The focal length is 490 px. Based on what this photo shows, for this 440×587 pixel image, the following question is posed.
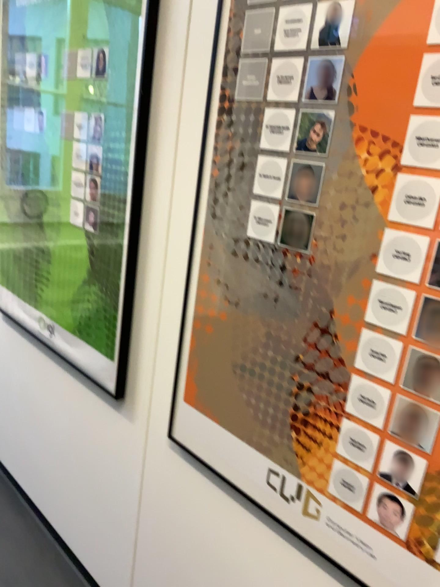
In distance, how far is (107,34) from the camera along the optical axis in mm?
1284

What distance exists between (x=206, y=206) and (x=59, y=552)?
61.1 inches

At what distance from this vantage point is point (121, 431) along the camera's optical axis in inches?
58.9

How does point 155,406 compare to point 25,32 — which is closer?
point 155,406

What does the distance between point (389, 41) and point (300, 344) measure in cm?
54

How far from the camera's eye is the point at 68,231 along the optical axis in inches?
60.9

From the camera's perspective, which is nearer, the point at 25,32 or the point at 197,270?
the point at 197,270

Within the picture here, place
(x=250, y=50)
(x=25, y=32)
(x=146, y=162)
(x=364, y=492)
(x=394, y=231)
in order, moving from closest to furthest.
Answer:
(x=394, y=231), (x=364, y=492), (x=250, y=50), (x=146, y=162), (x=25, y=32)

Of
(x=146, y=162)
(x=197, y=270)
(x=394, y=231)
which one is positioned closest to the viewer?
(x=394, y=231)

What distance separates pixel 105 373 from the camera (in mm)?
1491

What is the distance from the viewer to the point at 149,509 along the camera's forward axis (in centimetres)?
143

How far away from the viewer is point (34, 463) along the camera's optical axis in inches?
79.6

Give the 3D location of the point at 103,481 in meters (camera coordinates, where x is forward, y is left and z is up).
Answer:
(1.62, 0.38, -0.64)

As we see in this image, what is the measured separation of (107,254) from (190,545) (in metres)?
0.83

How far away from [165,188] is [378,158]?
58 centimetres

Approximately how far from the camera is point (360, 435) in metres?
0.89

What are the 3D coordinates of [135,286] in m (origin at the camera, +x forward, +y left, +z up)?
(1.36, 0.23, 0.00)

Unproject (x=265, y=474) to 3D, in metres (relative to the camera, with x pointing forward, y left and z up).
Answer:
(1.06, -0.10, -0.41)

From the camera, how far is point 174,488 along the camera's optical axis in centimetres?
134

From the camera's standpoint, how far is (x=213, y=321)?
44.4 inches

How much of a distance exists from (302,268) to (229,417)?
41 centimetres

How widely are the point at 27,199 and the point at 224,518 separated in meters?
1.24

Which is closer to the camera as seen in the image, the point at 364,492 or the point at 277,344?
the point at 364,492
